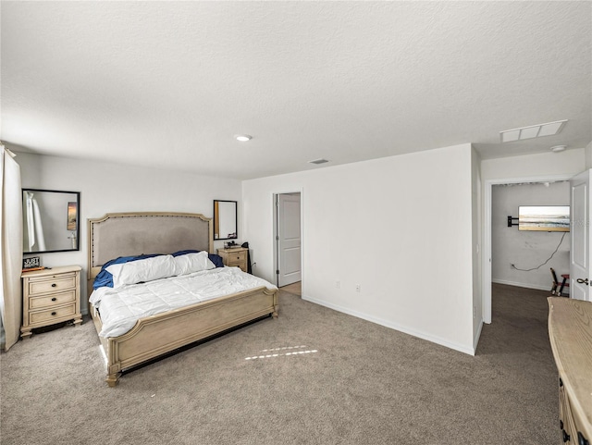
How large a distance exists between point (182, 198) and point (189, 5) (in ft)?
13.5

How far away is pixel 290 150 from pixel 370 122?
1126 mm

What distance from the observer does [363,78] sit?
1476mm

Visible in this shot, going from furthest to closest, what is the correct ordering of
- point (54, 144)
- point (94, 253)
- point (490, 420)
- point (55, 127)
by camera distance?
point (94, 253), point (54, 144), point (55, 127), point (490, 420)

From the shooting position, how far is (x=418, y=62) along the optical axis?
131cm

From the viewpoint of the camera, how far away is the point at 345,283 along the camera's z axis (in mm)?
3947

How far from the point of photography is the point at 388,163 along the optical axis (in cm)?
341

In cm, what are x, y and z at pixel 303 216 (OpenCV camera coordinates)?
(14, -10, 447)

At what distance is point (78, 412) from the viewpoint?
195 cm

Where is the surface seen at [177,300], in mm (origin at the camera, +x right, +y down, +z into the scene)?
(-1350, 883, 2920)

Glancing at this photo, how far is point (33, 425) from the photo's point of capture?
1823 millimetres

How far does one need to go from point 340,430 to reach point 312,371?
690 mm

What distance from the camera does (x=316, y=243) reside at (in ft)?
14.2

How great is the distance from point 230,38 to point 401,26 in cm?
74

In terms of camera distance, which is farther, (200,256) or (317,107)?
(200,256)

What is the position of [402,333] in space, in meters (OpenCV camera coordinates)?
(1.36, 1.41, 3.26)

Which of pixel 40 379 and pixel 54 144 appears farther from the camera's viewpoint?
pixel 54 144

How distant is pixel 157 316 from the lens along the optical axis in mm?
2564

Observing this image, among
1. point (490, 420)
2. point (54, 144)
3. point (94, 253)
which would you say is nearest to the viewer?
point (490, 420)

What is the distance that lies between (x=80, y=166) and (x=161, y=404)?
3444 millimetres

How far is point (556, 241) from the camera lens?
16.3ft

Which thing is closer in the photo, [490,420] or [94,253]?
[490,420]

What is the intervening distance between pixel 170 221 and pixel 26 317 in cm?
211
